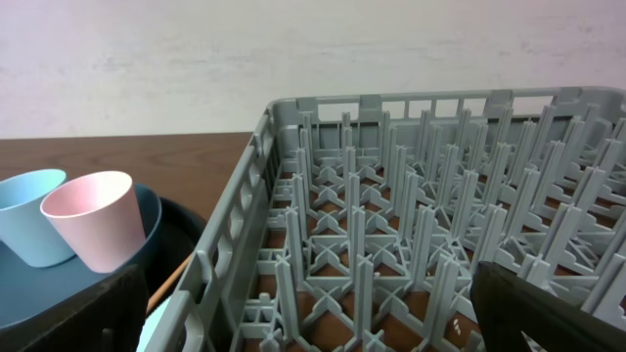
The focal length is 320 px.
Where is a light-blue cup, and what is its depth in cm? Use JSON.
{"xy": [29, 235], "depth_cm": 30.5}
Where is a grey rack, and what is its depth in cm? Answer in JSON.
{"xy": [377, 198], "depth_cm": 38.5}
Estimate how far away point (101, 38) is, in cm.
56.2
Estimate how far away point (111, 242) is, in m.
0.29
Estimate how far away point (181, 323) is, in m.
0.17
